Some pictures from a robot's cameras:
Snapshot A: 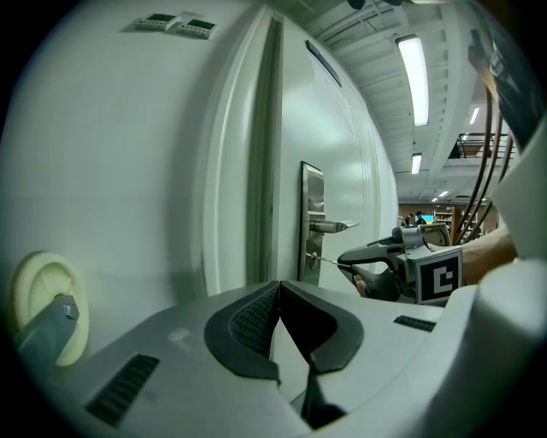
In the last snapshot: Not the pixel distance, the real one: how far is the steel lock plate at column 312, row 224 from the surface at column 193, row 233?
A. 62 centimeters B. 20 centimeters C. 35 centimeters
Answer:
B. 20 centimeters
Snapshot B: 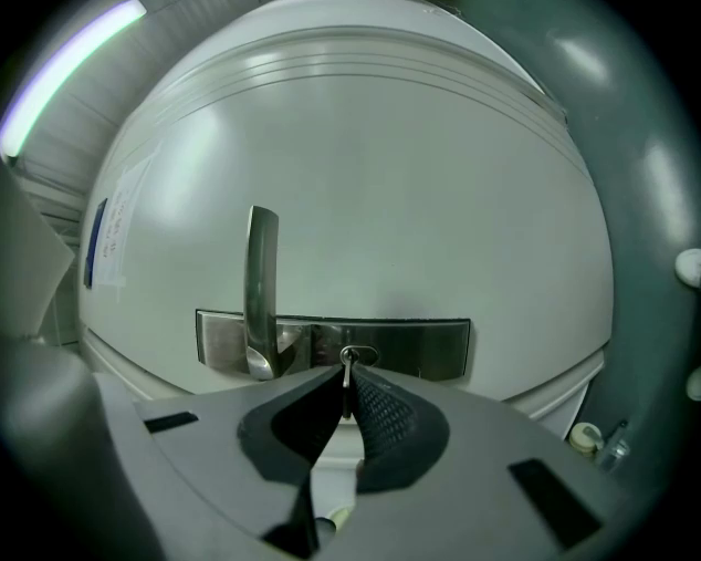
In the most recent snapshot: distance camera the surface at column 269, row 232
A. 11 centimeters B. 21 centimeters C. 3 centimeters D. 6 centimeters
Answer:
A. 11 centimeters
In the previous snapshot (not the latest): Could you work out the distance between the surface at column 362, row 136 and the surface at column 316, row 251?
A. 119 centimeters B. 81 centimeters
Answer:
B. 81 centimeters
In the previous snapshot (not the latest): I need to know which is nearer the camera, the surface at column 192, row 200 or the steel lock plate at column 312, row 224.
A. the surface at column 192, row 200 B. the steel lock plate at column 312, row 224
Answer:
A. the surface at column 192, row 200
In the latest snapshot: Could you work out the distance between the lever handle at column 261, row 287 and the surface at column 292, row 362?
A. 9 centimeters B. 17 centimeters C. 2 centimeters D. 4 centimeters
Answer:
A. 9 centimeters
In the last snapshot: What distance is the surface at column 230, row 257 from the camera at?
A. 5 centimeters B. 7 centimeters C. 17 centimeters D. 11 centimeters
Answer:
C. 17 centimeters
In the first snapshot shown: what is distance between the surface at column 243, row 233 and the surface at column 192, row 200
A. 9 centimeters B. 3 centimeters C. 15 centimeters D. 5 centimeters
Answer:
A. 9 centimeters
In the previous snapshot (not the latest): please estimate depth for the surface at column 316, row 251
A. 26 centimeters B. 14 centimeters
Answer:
A. 26 centimeters
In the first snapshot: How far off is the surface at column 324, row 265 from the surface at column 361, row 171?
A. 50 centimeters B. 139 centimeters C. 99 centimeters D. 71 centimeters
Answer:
A. 50 centimeters
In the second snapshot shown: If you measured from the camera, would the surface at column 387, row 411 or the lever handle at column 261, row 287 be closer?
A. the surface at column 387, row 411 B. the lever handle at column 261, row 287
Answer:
A. the surface at column 387, row 411
